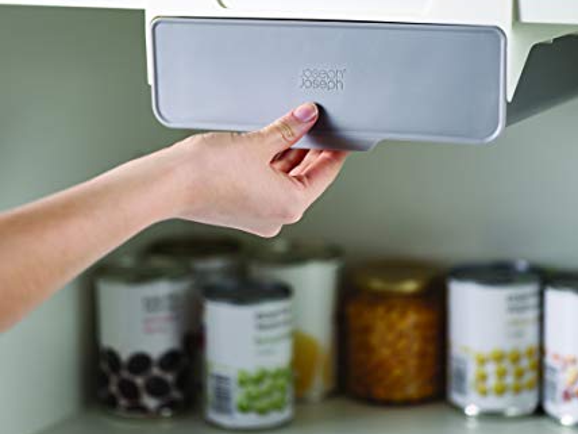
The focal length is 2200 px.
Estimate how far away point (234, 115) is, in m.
1.392
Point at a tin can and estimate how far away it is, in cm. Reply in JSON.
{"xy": [307, 308], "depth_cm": 167.1}
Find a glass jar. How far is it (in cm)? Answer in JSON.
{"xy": [395, 333], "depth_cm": 164.7}
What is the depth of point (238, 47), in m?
1.381
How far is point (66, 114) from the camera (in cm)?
162.6
